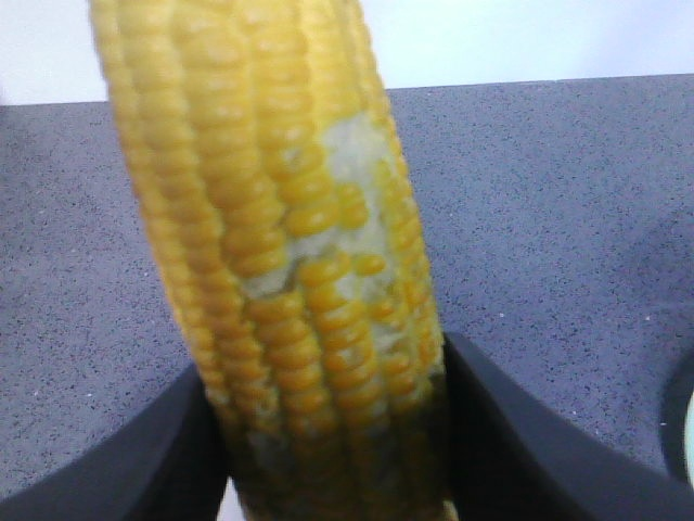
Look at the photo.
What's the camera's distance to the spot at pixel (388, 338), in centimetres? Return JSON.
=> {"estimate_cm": 8.6}
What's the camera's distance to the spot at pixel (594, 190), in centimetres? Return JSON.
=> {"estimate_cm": 47.7}
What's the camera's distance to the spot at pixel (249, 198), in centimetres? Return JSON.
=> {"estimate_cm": 7.5}
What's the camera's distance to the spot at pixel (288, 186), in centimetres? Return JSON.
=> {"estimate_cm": 7.6}
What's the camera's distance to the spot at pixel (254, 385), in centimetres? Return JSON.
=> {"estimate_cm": 8.8}
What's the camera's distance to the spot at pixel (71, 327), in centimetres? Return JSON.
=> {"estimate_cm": 42.9}
